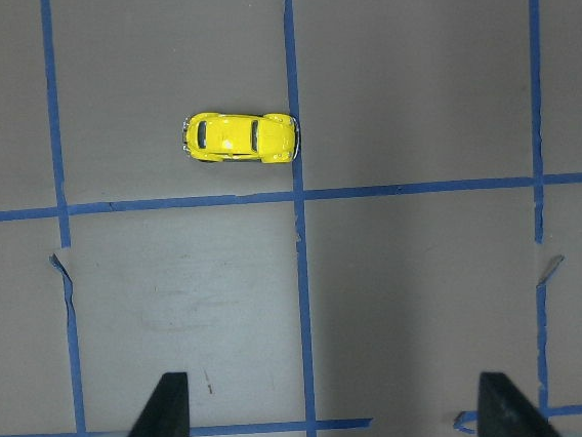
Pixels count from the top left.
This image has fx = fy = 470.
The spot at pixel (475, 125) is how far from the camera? 46.9 cm
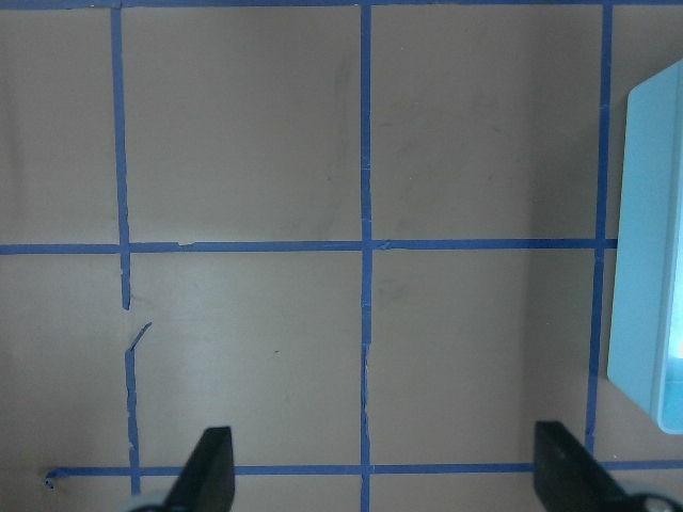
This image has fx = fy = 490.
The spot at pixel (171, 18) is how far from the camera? 48.0 cm
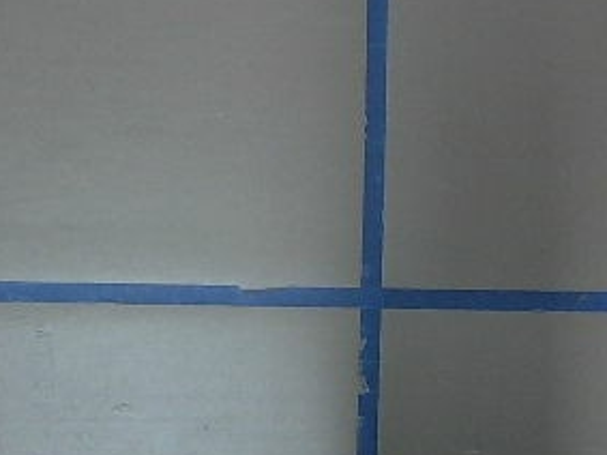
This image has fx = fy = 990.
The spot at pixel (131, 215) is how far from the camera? 47.7 cm
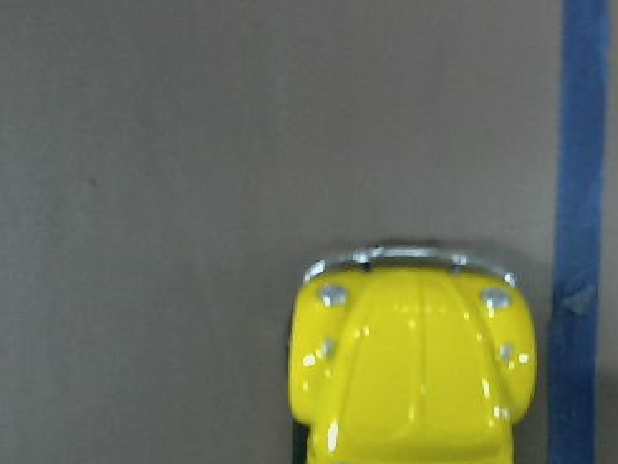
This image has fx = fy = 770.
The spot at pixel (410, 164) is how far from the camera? 16.2 cm
